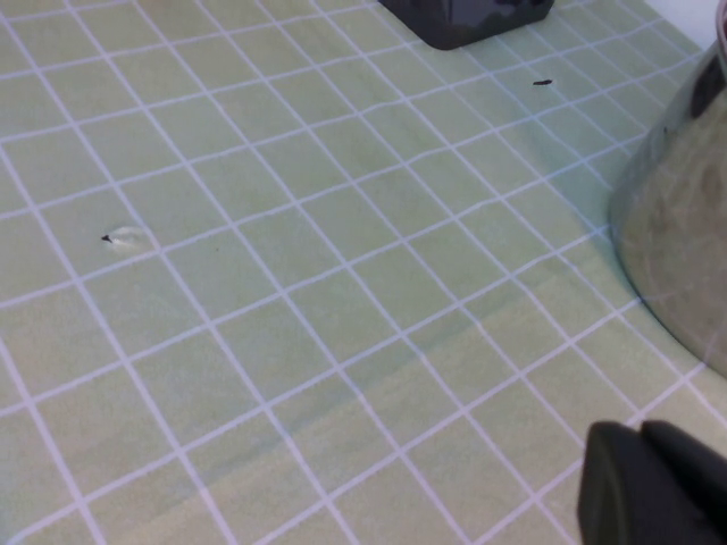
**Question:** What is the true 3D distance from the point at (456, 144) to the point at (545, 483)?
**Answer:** 21 centimetres

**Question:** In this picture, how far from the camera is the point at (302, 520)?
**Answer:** 27 centimetres

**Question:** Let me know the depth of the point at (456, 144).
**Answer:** 43 centimetres

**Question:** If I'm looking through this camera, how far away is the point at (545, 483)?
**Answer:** 31 centimetres

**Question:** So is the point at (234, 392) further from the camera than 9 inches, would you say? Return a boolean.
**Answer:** true

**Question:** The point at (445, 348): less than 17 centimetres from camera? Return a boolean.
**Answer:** false

